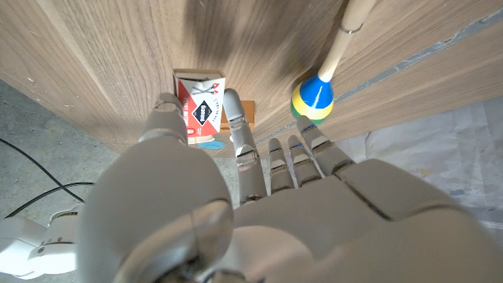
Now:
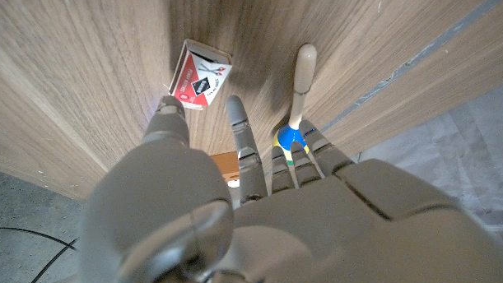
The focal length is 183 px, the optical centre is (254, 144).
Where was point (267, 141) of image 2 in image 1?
[284, 95]
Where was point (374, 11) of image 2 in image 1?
out of view
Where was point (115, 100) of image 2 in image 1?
out of view
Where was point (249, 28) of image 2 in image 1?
out of view
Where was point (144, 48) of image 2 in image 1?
out of view
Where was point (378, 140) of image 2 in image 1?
[395, 121]
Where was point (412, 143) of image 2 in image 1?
[431, 130]
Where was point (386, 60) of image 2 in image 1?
[461, 9]
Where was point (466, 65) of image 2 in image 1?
out of view
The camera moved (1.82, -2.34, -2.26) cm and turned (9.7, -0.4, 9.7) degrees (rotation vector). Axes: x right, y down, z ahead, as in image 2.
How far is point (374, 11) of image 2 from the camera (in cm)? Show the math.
In image 1: out of view, so can't triangulate
Depth by eye ≈ 14.1 cm
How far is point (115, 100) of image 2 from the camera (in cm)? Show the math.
In image 1: out of view, so can't triangulate
Depth by eye ≈ 17.1 cm
